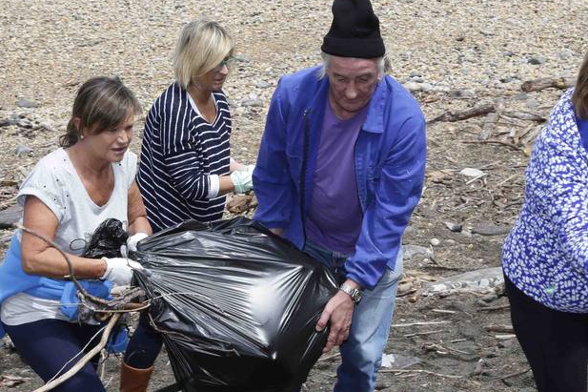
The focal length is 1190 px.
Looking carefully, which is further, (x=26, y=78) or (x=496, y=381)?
(x=26, y=78)

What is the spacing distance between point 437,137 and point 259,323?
17.0 ft

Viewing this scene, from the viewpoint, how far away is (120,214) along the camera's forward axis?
415 centimetres

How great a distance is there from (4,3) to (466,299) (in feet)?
28.9

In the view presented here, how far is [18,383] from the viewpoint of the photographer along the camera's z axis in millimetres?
5648

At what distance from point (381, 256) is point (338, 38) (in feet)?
2.42

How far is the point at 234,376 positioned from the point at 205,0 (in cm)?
1000

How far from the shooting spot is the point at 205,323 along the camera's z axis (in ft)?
13.1

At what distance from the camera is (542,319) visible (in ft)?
11.8

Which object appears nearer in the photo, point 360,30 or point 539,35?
point 360,30

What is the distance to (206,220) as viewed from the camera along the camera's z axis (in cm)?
501

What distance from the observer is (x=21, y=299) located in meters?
3.95

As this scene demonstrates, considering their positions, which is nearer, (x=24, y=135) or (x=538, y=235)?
(x=538, y=235)

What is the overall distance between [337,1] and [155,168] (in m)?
1.41

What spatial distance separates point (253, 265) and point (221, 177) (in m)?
0.93

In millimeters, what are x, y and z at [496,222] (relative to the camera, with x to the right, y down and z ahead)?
(1252, 166, 7397)

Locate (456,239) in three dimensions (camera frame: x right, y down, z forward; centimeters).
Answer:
(97, 26, 716)

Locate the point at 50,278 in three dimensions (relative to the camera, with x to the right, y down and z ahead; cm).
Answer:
(-80, 27, 390)

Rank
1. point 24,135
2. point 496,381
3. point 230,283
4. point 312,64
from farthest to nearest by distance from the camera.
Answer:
1. point 312,64
2. point 24,135
3. point 496,381
4. point 230,283

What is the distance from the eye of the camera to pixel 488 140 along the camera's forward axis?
28.5 feet

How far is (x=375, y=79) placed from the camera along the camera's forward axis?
156 inches

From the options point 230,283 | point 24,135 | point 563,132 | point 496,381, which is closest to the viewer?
point 563,132

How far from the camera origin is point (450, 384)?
5.48m
